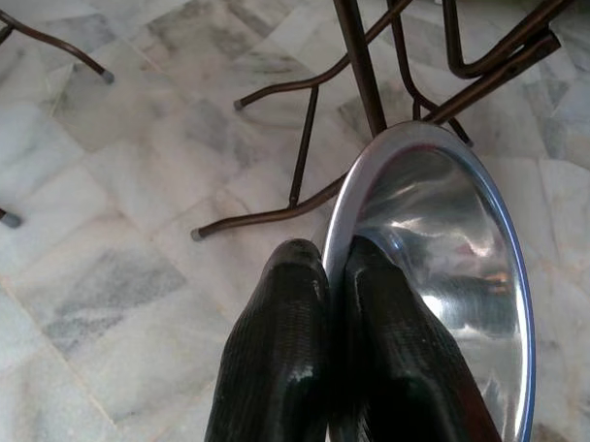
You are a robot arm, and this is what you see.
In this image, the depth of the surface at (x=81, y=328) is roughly 29 in.
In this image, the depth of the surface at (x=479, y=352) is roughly 7 in.
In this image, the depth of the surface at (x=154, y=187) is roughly 37 in.
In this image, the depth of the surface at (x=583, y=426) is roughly 30 in.
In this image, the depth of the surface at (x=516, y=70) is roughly 18 in.
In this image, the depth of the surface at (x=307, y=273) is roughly 3 in.
